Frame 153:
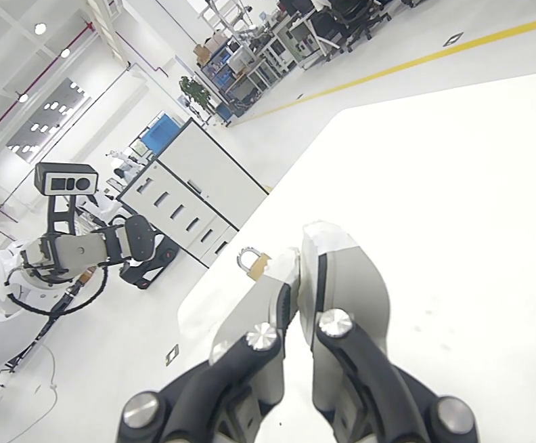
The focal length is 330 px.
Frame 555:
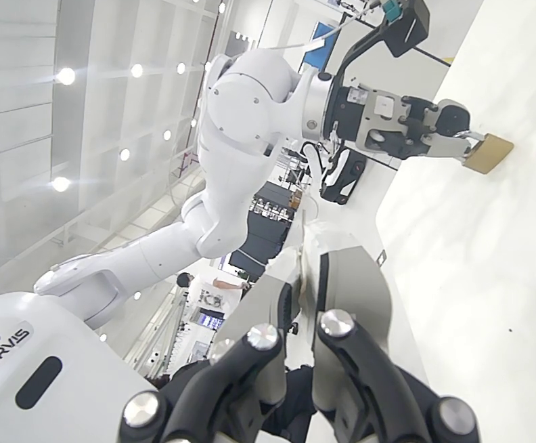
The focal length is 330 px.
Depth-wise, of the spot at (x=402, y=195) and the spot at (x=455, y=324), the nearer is the spot at (x=455, y=324).
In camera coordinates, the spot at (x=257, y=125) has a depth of 37 cm.
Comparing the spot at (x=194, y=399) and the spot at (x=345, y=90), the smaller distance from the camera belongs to the spot at (x=194, y=399).
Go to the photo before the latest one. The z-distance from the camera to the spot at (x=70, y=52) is 567 cm.
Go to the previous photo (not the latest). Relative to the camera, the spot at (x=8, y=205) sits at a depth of 531 cm.
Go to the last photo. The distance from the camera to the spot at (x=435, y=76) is 182 cm.
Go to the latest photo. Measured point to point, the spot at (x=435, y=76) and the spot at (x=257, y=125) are 188 cm apart.
